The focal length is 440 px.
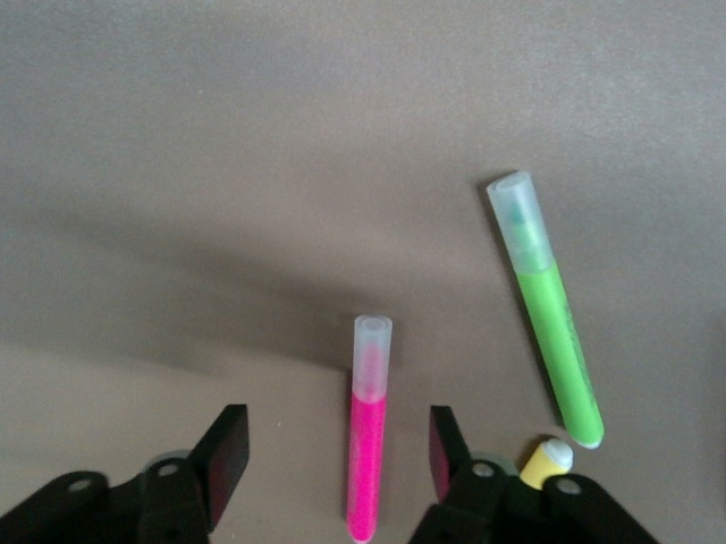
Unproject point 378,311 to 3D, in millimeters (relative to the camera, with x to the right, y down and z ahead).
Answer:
(5, 14, 184)

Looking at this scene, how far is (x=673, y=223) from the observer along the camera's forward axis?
166 millimetres

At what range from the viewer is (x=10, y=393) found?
205 mm

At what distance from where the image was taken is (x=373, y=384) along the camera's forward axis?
18.9 centimetres

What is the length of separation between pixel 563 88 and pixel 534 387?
0.126 meters

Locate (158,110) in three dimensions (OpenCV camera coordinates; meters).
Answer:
(-0.073, -0.058, 0.153)

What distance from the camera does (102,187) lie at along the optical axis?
164mm

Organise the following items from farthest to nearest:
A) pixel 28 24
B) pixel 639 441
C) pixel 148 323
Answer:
pixel 639 441
pixel 148 323
pixel 28 24

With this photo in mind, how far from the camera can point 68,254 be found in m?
0.176

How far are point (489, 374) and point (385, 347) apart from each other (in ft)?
0.168

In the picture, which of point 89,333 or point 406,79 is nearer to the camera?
point 406,79

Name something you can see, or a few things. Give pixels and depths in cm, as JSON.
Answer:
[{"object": "pink marker", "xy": [365, 453], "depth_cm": 20.5}]

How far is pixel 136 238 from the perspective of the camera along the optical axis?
17.2 centimetres

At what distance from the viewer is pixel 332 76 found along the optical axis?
5.80 inches

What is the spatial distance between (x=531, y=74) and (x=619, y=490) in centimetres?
21.0

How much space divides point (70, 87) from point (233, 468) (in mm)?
141

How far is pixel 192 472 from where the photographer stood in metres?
0.113

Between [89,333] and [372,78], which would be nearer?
[372,78]
